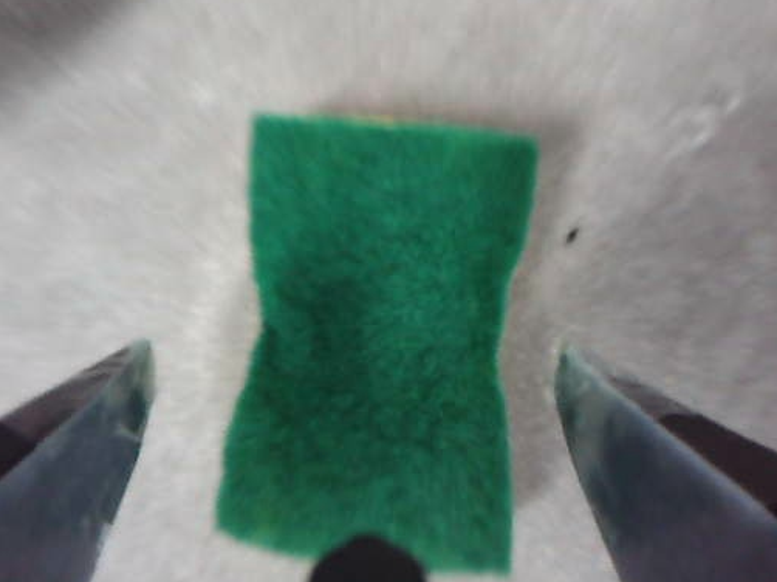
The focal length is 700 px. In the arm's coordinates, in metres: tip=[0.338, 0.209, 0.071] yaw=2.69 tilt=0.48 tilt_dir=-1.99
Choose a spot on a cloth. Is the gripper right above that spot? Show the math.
Cloth: at (383, 373)
Going straight down, the gripper lands at: (356, 348)
Offset right in the image ≈ 0.006 m
Offset up in the image ≈ -0.006 m
Image right, in the arm's axes = (cos(yaw), sin(yaw)) = (cos(2.69), sin(2.69)) = (-0.900, 0.436)
Image up, in the arm's axes = (-sin(yaw), cos(yaw)) = (-0.436, -0.900)
Move = offset right × image right + offset up × image up = 0.006 × (-0.900, 0.436) + (-0.006) × (-0.436, -0.900) = (-0.003, 0.008) m
New position = tip + move = (0.338, 0.209) + (-0.003, 0.008) = (0.335, 0.217) m
Length of the move = √((-0.003)² + 0.008²) = 0.009 m
Lined up (within 0.02 m)? 0.009 < 0.02, so yes
